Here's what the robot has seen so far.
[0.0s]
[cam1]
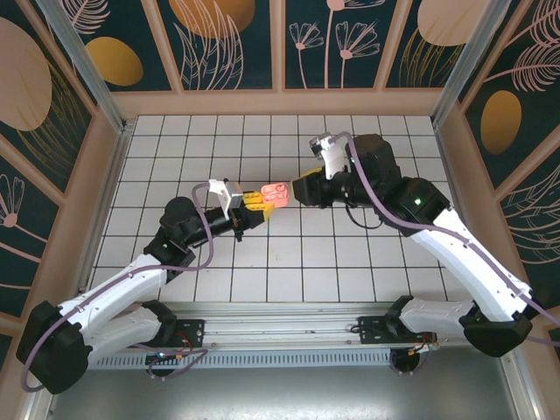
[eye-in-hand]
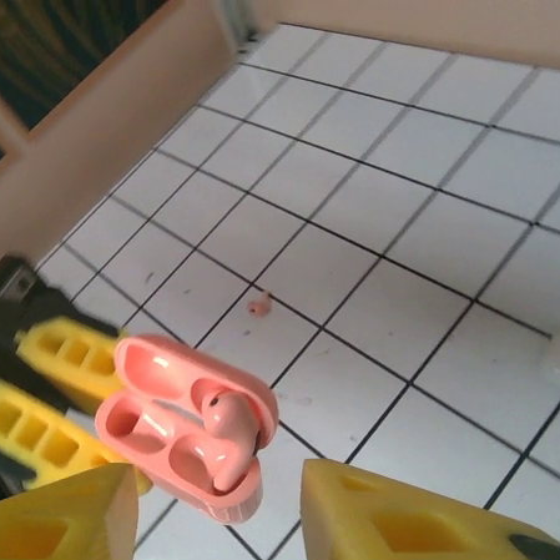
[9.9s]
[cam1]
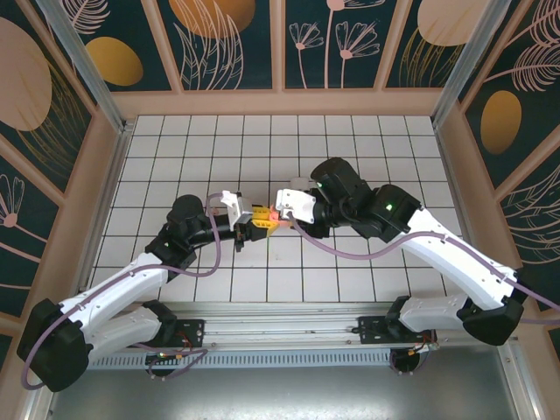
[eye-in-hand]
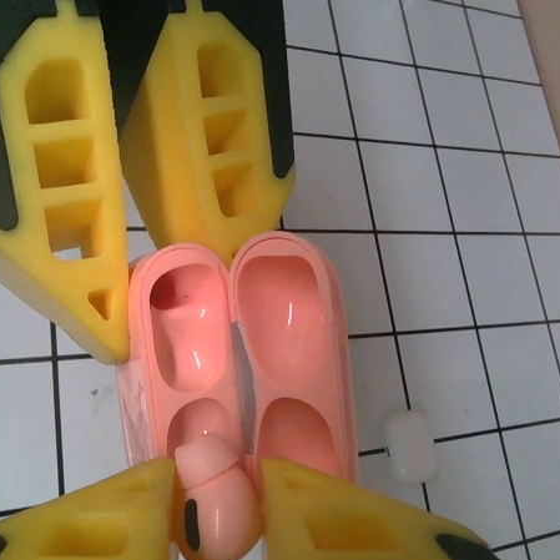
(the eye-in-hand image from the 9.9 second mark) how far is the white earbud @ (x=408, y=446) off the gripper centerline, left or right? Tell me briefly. That's 17 cm to the right.
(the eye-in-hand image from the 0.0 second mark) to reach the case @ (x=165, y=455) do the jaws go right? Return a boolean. False
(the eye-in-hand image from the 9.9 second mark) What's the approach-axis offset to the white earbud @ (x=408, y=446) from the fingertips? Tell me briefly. 25 cm more.
